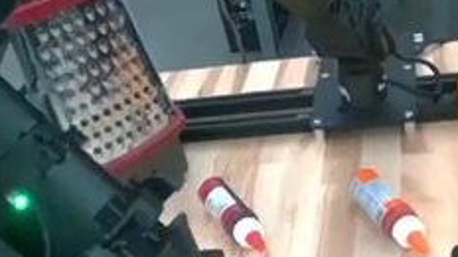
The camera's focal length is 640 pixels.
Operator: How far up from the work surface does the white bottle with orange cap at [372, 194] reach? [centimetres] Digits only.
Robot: 3.4
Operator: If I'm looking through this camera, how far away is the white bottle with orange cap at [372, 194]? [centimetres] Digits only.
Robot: 64.1
